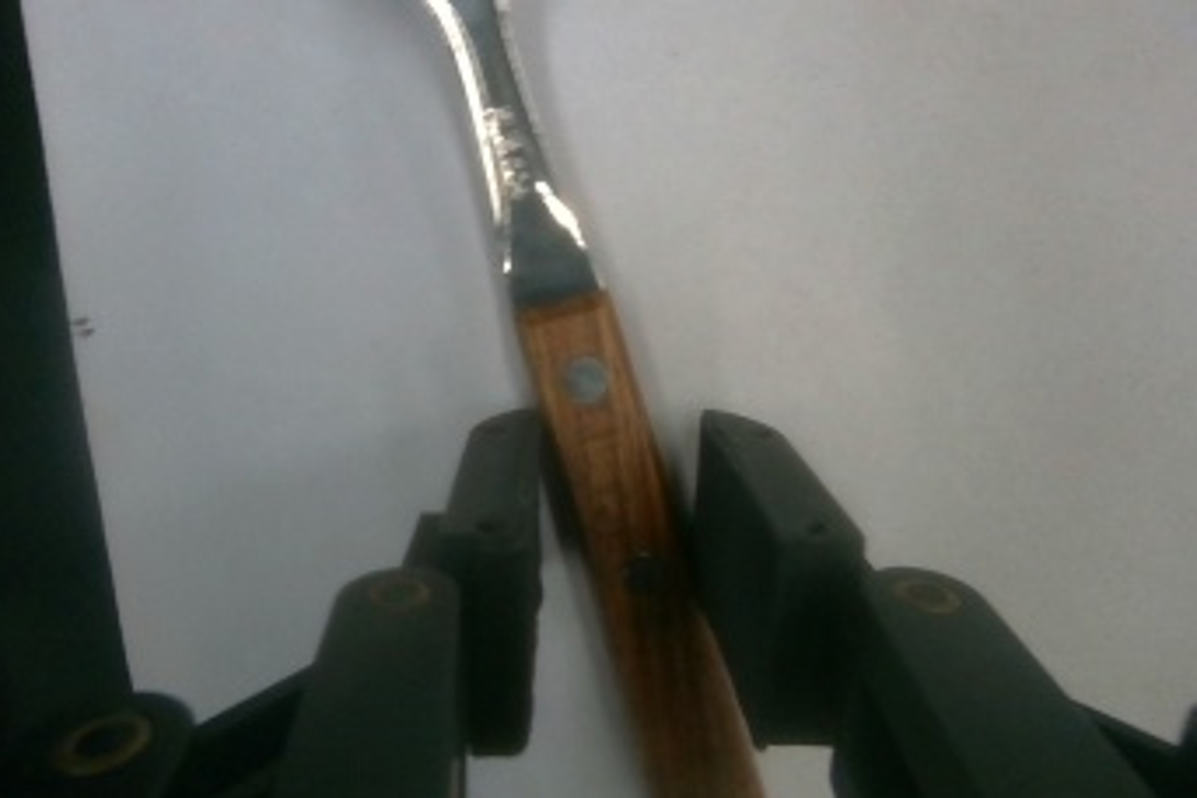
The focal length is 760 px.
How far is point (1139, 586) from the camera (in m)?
0.11
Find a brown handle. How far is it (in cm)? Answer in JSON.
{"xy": [673, 677], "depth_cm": 9.6}
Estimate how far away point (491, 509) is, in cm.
7.4
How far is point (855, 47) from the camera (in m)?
0.11
